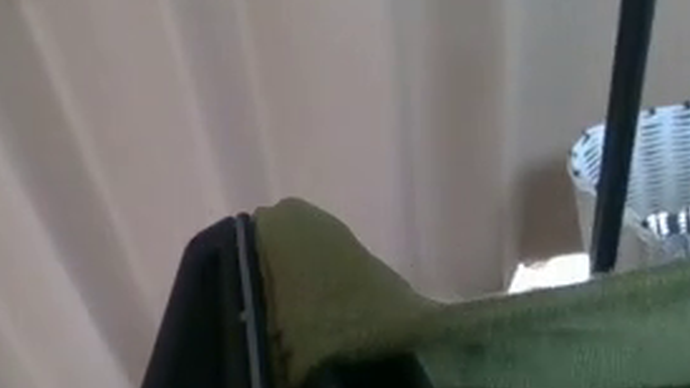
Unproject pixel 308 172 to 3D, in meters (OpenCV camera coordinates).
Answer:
(-0.045, -0.024, 0.945)

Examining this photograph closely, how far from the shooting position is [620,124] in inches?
26.75

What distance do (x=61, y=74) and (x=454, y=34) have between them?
17.28 inches

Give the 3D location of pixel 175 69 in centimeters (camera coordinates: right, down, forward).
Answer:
(-15.6, -11.4, 74.9)

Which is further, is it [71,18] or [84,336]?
[84,336]

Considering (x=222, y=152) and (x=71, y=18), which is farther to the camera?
(x=222, y=152)

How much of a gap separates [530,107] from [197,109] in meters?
0.469

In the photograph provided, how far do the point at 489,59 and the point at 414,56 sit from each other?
0.387 ft

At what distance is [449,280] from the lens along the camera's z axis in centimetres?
119.1

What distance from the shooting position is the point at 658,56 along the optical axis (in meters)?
1.159

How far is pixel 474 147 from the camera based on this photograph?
107.1 cm

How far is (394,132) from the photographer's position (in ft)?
3.110

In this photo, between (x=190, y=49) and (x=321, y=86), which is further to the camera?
(x=321, y=86)

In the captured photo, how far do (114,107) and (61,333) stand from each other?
0.255 meters

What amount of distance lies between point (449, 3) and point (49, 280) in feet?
1.677

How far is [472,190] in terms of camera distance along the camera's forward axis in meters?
1.109

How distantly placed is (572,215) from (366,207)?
14.78 inches

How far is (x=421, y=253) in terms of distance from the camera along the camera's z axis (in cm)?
111.4

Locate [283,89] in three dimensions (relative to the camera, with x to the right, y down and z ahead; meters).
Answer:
(-0.068, -0.108, 0.875)

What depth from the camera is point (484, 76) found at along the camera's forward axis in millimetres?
1017

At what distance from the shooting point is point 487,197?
1.132 metres
